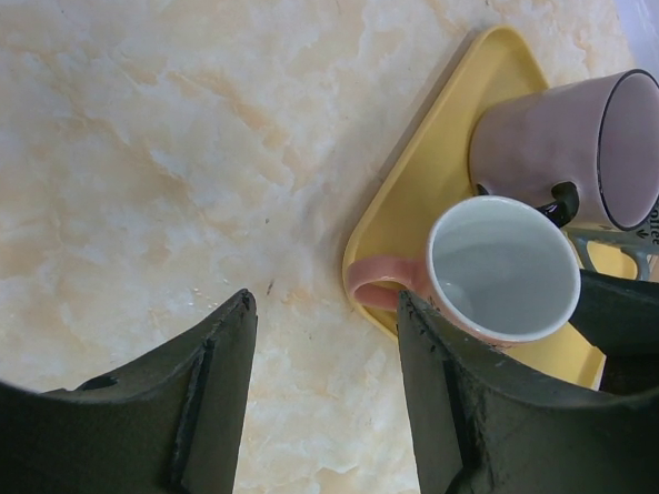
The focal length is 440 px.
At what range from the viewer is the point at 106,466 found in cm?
5.6

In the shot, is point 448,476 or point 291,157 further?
point 291,157

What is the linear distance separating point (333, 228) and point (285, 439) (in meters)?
0.12

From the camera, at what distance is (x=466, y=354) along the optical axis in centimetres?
9.0

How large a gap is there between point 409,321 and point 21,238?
14.6 centimetres

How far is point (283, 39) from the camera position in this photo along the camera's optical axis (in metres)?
0.21

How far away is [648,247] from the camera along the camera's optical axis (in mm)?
293

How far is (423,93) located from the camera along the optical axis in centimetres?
26.8

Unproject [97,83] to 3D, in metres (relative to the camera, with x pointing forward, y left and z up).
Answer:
(0.170, 0.092, 0.065)

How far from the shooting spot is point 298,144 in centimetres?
22.2

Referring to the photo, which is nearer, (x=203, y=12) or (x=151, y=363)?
(x=151, y=363)

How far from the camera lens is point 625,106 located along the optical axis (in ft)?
0.82

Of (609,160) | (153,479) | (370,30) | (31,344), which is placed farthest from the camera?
(609,160)

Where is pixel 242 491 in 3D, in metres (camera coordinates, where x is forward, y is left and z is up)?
(0.223, 0.045, -0.127)

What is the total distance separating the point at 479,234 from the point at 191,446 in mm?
177

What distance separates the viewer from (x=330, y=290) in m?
0.24

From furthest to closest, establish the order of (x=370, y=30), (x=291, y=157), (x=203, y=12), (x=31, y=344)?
(x=370, y=30) → (x=291, y=157) → (x=203, y=12) → (x=31, y=344)

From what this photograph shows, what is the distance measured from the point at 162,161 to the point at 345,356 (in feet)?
0.48

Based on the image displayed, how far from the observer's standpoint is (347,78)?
0.772 ft

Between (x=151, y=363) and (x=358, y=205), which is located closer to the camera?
(x=151, y=363)

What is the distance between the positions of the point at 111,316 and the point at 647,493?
18.6 centimetres

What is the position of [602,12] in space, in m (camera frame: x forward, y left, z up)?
(0.376, -0.238, 0.204)

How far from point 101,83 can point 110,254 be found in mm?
69
